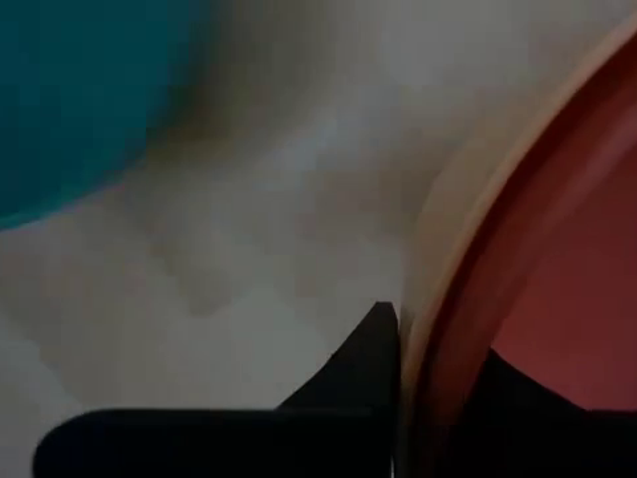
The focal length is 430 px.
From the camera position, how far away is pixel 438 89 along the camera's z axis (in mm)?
141

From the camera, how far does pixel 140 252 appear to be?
18.3cm

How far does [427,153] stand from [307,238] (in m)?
0.055

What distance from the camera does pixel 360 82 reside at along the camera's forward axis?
146 mm

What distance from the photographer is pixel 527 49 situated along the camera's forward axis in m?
0.132

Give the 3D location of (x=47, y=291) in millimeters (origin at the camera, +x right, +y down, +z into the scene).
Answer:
(-116, 23, 197)

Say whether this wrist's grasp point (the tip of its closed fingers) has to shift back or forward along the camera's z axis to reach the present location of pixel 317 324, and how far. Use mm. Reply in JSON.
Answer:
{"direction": "forward", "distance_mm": 69}

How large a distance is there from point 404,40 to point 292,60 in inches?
1.50

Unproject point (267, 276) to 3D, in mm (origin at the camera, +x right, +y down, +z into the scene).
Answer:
(-20, 15, 174)

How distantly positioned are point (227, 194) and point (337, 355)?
107 millimetres

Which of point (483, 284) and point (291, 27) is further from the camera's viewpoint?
point (291, 27)

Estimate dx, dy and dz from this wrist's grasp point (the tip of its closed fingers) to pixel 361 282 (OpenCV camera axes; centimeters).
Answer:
(-0.4, -0.2, 5.9)

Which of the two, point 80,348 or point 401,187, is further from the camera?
point 80,348

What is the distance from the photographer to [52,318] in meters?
0.201

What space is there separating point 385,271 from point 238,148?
71mm

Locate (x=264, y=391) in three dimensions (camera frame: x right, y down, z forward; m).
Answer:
(-0.023, 0.066, 0.190)

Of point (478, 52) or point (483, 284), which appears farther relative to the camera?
point (478, 52)

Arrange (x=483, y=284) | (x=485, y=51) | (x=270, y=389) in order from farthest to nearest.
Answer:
(x=270, y=389) → (x=485, y=51) → (x=483, y=284)

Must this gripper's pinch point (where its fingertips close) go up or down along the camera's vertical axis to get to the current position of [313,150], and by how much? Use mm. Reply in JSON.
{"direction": "up", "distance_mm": 51}

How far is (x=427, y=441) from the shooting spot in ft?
0.234

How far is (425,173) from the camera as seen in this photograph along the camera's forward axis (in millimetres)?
150

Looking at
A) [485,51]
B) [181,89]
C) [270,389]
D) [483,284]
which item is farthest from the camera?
[270,389]

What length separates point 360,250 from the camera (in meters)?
0.164

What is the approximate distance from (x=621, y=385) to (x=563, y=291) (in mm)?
39

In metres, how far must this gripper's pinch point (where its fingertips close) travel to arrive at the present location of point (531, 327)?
0.037

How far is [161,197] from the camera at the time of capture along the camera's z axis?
0.173m
